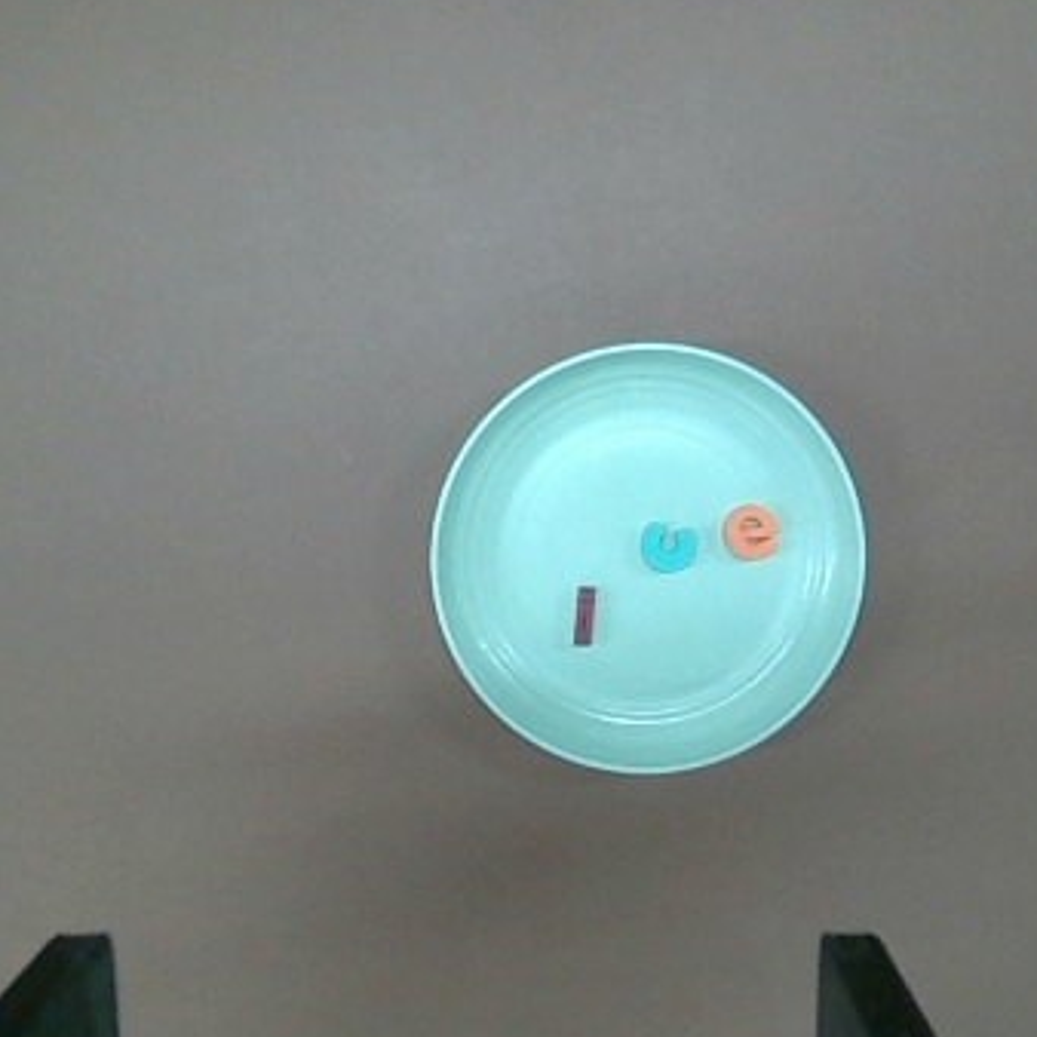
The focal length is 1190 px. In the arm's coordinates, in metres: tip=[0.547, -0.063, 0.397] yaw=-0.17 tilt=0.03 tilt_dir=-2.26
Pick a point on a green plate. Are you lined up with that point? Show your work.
Green plate: pixel (710, 642)
Going straight down, the gripper lands at: (538, 545)
Offset right in the image ~ 0.079 m
Offset up in the image ~ -0.047 m
Image right, in the arm's axes = (cos(yaw), sin(yaw)) = (cos(-0.17), sin(-0.17)) = (0.986, -0.169)
Image up, in the arm's axes = (-sin(yaw), cos(yaw)) = (0.169, 0.986)
Move = offset right * image right + offset up * image up = 0.079 * (0.986, -0.169) + (-0.047) * (0.169, 0.986) = (0.070, -0.060) m
Goal = tip + move = (0.547, -0.063) + (0.070, -0.060) = (0.617, -0.123) m
Distance to move = sqrt(0.070**2 + (-0.060)**2) = 0.092 m
Lined up (within 0.02 m)? 0.092 >= 0.02, so no
